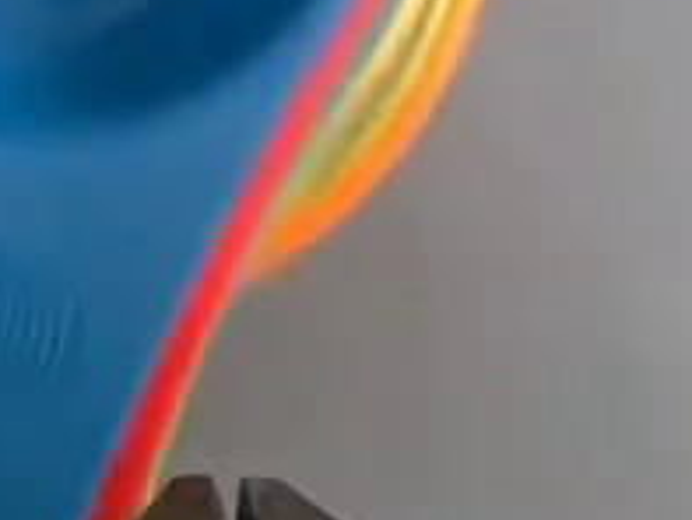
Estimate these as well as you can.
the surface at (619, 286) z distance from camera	15 centimeters.
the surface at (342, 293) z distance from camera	15 centimeters.
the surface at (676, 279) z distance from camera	15 centimeters.
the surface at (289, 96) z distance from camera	9 centimeters.
